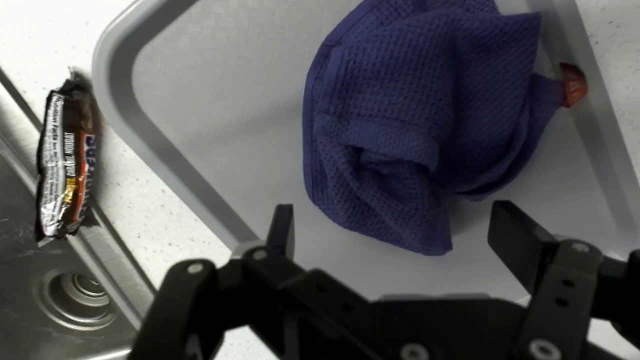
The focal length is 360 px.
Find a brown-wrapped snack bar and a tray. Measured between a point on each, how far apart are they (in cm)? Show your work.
Brown-wrapped snack bar: at (67, 136), depth ≈ 25.8 cm
Tray: at (201, 61), depth ≈ 26.1 cm
Gap across the image ≈ 10.8 cm
Depth gap = 26.1 - 25.8 = 0.3 cm
Total distance = √(gap across the image² + depth gap²) = √(10.8² + 0.3²) = 10.8 cm
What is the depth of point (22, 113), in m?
0.275
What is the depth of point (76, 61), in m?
0.262
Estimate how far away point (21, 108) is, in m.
0.274
